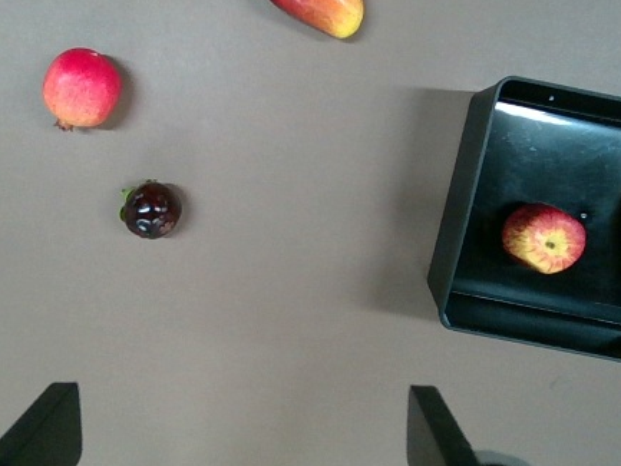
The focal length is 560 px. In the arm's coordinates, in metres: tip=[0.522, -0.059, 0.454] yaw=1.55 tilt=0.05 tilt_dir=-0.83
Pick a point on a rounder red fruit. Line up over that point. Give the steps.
Rounder red fruit: at (81, 91)
Where the gripper would land: (286, 208)
Gap right in the picture ≈ -0.196 m
Gap up in the picture ≈ 0.127 m
Picture right, in the arm's axes = (cos(yaw), sin(yaw)) = (cos(1.55), sin(1.55)) = (0.021, 1.000)
Picture up, in the arm's axes = (-sin(yaw), cos(yaw)) = (-1.000, 0.021)
Move = gap right × picture right + gap up × picture up = -0.196 × (0.021, 1.000) + 0.127 × (-1.000, 0.021) = (-0.131, -0.193) m
New position = tip + move = (0.522, -0.059) + (-0.131, -0.193) = (0.391, -0.252) m
Length of the move = √((-0.131)² + (-0.193)²) = 0.233 m
Lined up already (within 0.02 m)? 0.233 ≥ 0.02, so no
